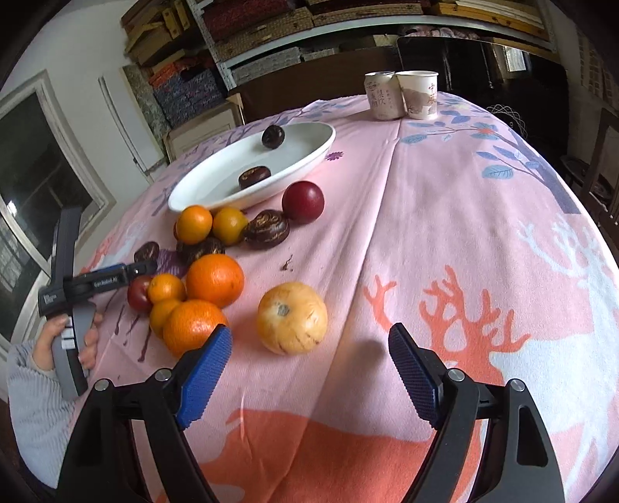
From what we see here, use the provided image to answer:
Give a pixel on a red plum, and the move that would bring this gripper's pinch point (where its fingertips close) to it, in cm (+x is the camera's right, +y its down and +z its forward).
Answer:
(303, 201), offset (-0.8, -9.0, 7.2)

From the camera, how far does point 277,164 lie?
32.2 centimetres

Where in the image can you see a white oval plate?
(309, 151)

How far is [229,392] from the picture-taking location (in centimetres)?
13.0

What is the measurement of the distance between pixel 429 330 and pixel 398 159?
0.20m

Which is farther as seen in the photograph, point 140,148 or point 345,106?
point 140,148

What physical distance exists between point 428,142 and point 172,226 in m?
0.38

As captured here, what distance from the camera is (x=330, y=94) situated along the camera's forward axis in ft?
3.15

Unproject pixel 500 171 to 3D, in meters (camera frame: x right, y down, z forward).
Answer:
(0.195, -0.094, 0.173)

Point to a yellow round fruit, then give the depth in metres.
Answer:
[292,317], 0.122 metres

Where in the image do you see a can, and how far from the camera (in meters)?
(381, 96), 0.321 meters

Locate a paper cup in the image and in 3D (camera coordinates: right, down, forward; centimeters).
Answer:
(419, 94), at (17.4, -27.1, 28.2)

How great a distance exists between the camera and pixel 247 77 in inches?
39.15

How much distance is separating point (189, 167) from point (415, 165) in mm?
542

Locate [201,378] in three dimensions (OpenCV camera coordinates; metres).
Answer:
(-0.042, 0.044, 0.078)

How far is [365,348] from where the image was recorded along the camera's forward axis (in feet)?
0.42

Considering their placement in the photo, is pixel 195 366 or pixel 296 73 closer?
pixel 195 366

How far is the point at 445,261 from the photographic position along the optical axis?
0.15 meters

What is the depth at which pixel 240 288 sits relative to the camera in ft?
0.56

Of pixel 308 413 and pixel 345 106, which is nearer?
pixel 308 413

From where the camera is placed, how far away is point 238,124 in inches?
43.85
